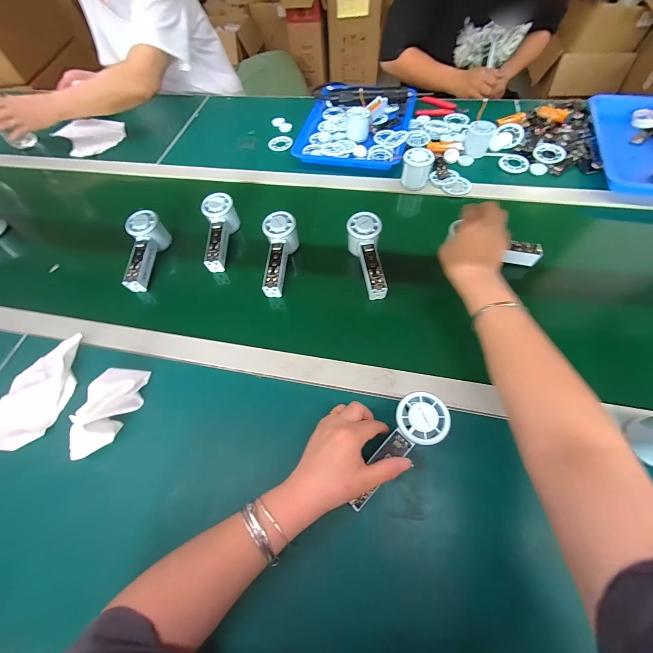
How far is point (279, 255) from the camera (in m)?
0.490
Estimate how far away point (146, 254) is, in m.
0.518
